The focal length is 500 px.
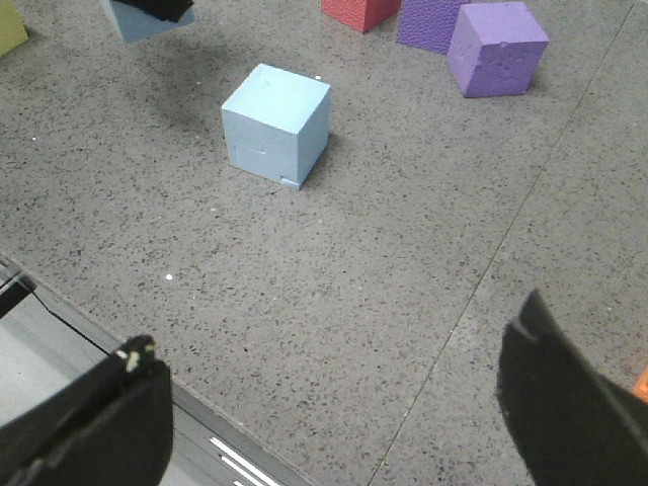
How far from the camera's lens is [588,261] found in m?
0.361

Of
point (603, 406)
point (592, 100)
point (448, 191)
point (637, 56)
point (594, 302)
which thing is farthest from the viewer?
point (637, 56)

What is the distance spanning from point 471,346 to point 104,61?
1.343 ft

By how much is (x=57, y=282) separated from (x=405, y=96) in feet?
1.067

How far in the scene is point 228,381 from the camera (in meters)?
0.299

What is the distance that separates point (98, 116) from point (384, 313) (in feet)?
0.965

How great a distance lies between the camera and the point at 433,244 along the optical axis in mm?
364

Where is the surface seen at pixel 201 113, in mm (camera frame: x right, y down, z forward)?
(-104, -102, 437)

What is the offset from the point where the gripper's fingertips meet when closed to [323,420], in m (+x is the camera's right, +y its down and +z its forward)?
(-0.001, 0.077, 0.171)

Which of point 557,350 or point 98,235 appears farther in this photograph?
point 98,235

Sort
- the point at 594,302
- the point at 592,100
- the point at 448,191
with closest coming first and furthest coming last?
1. the point at 594,302
2. the point at 448,191
3. the point at 592,100

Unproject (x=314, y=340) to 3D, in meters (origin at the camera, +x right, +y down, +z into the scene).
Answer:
(-0.004, 0.069, 0.316)

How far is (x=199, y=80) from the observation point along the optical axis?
0.463 metres

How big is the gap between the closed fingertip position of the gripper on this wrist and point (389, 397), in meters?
0.196

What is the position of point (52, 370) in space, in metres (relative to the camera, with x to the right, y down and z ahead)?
(-0.641, 0.331, 1.200)

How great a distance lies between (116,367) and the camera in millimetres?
96

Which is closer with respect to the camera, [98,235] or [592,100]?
[98,235]

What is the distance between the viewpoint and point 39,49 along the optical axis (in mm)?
480

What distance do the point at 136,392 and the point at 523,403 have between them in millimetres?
78

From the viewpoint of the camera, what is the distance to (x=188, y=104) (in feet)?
1.452

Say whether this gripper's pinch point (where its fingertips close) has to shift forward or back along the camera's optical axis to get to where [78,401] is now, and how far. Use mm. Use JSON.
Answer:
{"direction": "back", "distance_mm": 32}

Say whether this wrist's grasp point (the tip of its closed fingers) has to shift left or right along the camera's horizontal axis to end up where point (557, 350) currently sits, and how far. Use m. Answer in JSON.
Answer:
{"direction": "right", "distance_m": 0.043}

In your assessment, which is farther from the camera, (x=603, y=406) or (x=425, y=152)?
(x=425, y=152)

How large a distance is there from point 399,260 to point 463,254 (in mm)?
47

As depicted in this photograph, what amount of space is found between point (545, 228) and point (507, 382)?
11.76 inches

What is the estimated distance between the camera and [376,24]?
527mm

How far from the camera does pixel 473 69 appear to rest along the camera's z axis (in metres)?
0.439
